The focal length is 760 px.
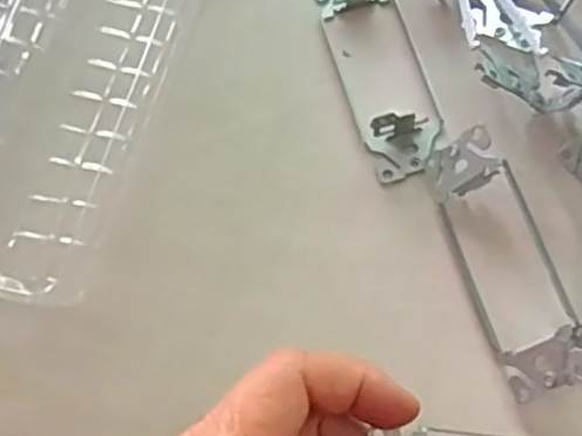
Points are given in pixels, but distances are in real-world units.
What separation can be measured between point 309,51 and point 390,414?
0.17m

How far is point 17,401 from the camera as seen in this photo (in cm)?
30.6

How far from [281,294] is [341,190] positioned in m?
0.05

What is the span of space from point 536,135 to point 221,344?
0.16m

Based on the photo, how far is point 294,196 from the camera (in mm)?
319

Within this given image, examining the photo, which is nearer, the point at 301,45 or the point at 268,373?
the point at 268,373

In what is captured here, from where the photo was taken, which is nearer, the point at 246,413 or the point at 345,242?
the point at 246,413

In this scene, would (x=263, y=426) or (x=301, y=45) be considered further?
(x=301, y=45)

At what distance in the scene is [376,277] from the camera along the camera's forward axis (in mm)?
306

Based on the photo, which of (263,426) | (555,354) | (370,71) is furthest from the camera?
(370,71)

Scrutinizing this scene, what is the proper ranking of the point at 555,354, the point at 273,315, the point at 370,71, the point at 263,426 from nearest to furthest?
the point at 263,426 → the point at 555,354 → the point at 273,315 → the point at 370,71

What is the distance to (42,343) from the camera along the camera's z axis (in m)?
0.31

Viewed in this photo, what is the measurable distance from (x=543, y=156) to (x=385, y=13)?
9.9 cm

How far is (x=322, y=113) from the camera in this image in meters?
0.33

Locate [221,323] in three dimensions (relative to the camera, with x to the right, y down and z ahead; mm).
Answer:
(-26, 41, 305)

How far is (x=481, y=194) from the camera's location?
31.4 centimetres

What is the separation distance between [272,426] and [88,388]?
100mm

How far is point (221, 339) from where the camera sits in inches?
11.97

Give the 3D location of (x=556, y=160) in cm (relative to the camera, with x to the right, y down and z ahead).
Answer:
(11.4, -2.5, 31.4)

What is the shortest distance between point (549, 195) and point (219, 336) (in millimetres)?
147

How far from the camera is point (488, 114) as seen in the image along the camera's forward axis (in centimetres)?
32.4

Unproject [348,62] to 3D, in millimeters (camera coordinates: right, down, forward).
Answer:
(26, -70, 341)

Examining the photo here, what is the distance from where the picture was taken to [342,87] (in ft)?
1.10
